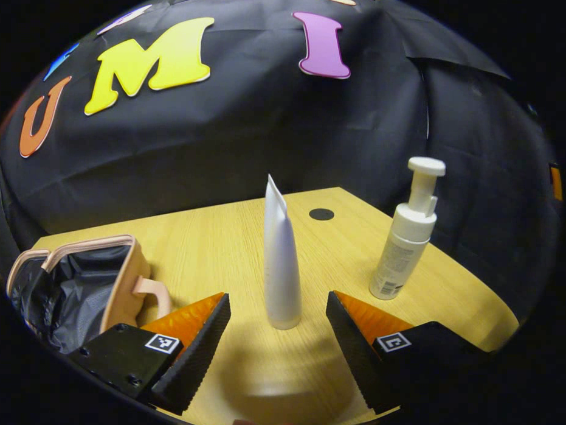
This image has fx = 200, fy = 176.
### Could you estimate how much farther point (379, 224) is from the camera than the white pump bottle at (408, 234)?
20.7 cm

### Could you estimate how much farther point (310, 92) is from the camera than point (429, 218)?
26.9 cm

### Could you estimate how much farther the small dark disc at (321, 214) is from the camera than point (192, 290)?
18.9 cm

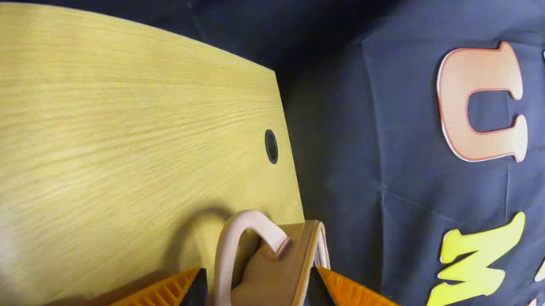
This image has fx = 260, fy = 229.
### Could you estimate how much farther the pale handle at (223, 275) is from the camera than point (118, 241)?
2.7 cm

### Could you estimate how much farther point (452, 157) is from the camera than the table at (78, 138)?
34.7 cm

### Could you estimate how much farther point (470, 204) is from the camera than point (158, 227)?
31.3 cm

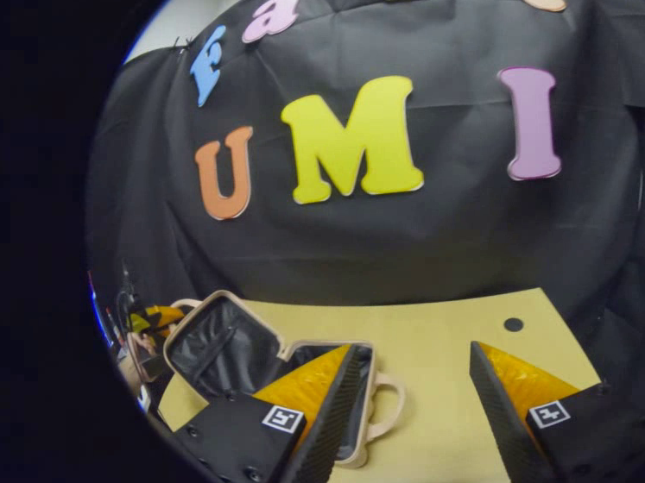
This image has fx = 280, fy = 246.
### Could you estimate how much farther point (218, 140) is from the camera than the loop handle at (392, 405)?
37.5 cm

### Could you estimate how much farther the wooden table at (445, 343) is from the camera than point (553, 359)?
18.2 cm

